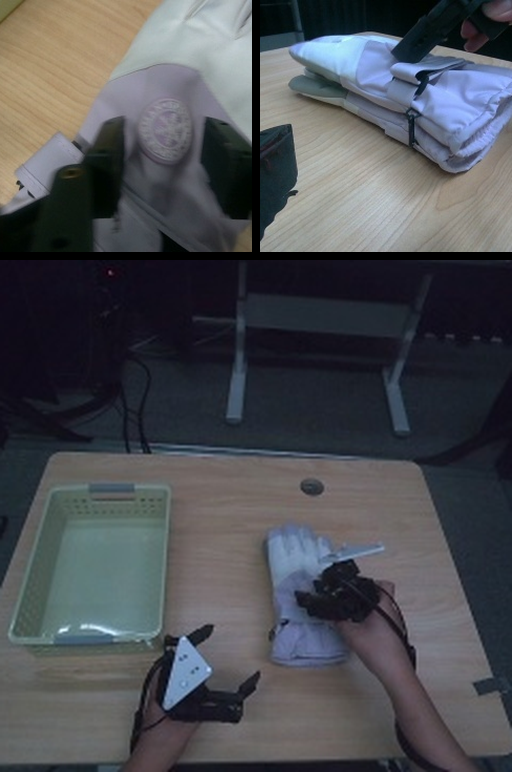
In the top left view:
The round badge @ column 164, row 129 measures 21 millimetres across.
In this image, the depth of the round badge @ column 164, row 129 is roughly 92 millimetres.
